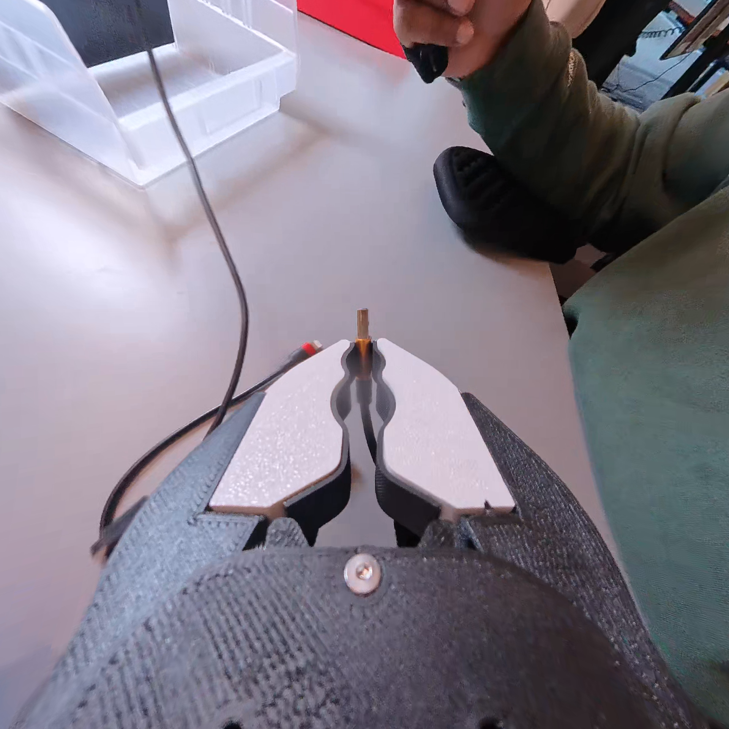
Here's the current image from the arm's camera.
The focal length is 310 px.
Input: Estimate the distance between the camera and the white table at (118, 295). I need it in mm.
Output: 201 mm.
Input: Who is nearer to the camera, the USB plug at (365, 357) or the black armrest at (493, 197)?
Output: The USB plug.
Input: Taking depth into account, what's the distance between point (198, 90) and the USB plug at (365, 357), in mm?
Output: 262 mm.
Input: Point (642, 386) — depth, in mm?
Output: 223 mm.
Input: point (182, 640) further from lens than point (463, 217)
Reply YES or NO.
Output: NO.
